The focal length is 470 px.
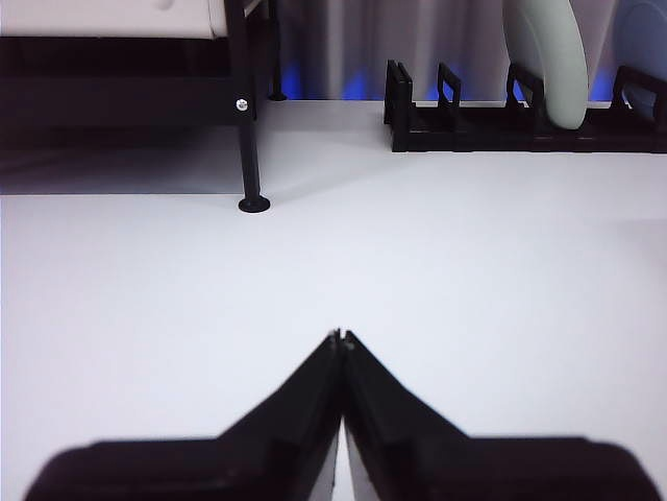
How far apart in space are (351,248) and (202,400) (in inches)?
6.70

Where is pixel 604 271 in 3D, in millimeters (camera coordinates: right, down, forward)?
(197, 15, 356)

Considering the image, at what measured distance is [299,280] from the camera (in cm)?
34.3

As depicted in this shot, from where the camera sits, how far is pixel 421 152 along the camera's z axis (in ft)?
1.813

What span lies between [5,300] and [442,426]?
33.9cm

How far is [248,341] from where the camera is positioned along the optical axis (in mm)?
290

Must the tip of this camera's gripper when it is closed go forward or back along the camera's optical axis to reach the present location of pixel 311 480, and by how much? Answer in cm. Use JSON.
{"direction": "back", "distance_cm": 4.8}

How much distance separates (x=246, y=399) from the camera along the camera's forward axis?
0.834ft

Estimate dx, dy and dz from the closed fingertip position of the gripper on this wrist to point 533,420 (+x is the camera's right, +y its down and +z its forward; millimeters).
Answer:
(99, 60, 113)

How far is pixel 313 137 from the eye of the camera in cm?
58.8

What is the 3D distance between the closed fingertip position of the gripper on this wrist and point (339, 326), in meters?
0.172

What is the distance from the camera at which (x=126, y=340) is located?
11.38 inches

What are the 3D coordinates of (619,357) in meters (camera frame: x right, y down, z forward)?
(0.165, 0.063, 0.282)

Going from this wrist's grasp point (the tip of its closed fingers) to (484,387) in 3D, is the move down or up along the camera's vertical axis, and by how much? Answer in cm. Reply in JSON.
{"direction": "down", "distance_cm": 4.9}

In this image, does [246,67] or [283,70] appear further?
[283,70]

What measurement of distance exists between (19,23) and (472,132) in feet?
1.448

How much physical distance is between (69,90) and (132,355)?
0.208 meters

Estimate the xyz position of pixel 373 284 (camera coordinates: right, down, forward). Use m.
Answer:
(0.023, 0.024, 0.340)

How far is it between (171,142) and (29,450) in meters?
0.409

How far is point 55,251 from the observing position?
370 mm

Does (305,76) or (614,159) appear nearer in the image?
(614,159)

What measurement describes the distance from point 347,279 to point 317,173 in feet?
0.613

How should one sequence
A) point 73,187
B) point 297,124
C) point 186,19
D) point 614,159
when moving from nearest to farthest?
1. point 186,19
2. point 73,187
3. point 614,159
4. point 297,124

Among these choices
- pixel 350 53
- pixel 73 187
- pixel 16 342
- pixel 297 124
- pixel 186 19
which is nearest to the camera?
pixel 16 342

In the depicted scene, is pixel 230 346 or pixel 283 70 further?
pixel 283 70

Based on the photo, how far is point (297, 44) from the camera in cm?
73.4

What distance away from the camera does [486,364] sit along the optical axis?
27.7 centimetres
